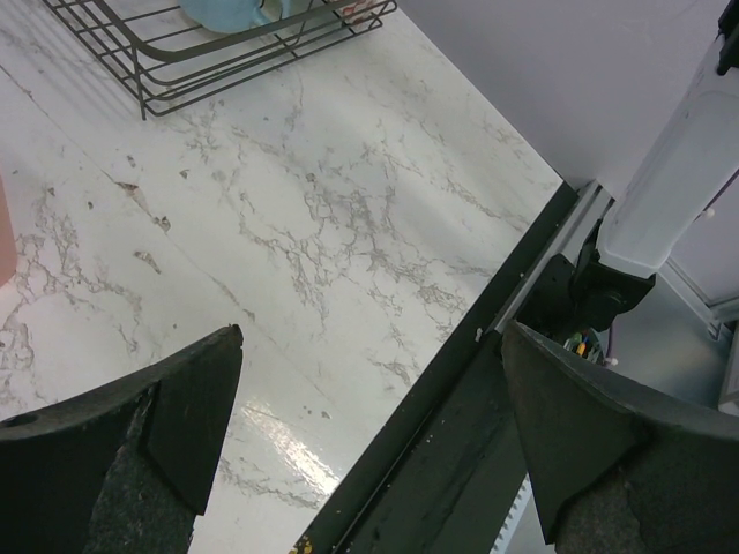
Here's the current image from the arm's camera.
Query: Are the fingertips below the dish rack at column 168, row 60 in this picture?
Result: yes
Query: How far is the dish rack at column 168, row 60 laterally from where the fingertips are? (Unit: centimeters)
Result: left by 15.7cm
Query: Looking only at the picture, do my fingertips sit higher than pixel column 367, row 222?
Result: no
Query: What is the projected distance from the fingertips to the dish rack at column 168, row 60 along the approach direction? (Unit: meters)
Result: about 0.267m
